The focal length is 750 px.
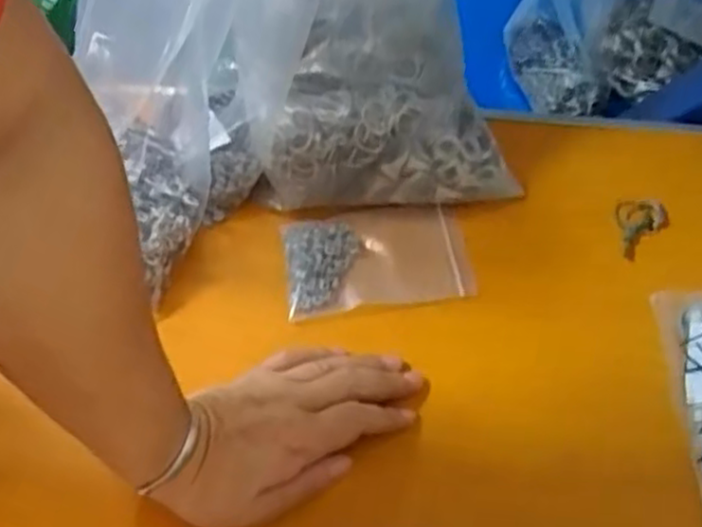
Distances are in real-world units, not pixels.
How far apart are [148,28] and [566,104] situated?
397 mm

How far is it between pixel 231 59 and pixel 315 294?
176mm

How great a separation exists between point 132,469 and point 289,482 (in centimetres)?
7.8

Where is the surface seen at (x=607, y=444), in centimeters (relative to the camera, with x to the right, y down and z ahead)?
(14.6, 10.3, 42.0)

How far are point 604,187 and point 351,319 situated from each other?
19.6 centimetres

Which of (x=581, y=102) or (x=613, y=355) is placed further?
(x=581, y=102)

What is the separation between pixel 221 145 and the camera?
54.4 centimetres

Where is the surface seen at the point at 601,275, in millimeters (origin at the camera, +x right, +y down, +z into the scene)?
(161, 8, 475)

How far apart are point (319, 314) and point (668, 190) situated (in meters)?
0.25

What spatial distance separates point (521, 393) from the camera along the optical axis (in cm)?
44.7

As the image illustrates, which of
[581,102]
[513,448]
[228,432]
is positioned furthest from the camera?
[581,102]

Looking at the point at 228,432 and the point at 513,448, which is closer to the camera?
the point at 228,432

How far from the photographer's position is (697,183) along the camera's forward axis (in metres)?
0.50

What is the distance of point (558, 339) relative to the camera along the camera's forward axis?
1.513 ft

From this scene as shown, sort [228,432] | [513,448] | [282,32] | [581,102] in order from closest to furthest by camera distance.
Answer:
[228,432] → [513,448] → [282,32] → [581,102]

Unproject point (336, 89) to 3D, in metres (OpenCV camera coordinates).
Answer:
(-0.009, -0.112, 0.479)

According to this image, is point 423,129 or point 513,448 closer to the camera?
point 513,448

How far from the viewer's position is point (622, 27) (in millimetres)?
684

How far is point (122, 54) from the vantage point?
55.3cm

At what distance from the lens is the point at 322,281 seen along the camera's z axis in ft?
1.59

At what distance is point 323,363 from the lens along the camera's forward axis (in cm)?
42.6

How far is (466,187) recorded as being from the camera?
1.661 ft

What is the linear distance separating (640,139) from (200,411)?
0.36 meters
